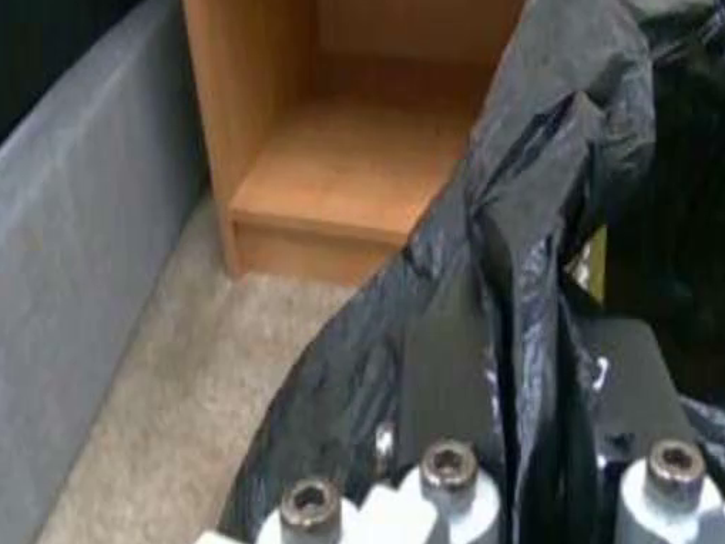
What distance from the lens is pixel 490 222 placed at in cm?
12.6

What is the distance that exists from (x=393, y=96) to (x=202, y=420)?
1.262 ft

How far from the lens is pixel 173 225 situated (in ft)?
2.521

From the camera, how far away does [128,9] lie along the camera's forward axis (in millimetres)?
719

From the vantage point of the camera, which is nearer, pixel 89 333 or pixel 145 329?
pixel 89 333

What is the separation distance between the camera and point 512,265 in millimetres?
116

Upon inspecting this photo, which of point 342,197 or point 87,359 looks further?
point 342,197

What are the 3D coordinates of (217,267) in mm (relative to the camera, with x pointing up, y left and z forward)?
(3, 151, 763)

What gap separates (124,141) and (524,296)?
610 millimetres

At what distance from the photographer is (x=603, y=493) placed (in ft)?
0.302

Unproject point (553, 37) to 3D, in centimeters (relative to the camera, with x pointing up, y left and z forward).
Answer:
(3.9, -4.2, 15.0)

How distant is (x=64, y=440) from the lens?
58.3 centimetres

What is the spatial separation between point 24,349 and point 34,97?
0.162 meters

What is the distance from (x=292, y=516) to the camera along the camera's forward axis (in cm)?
8.9

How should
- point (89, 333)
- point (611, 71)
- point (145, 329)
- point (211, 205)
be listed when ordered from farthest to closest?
point (211, 205)
point (145, 329)
point (89, 333)
point (611, 71)

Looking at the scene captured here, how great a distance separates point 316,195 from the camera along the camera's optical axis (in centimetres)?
72.2

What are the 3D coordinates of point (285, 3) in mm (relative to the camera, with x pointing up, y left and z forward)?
(228, 84, 815)

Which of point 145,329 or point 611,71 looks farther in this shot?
point 145,329

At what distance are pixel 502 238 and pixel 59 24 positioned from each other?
1.929 ft

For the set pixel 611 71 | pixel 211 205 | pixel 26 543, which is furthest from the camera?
pixel 211 205

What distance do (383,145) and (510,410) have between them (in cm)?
68.2

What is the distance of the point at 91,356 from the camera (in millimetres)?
622

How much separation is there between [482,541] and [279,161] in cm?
69.8
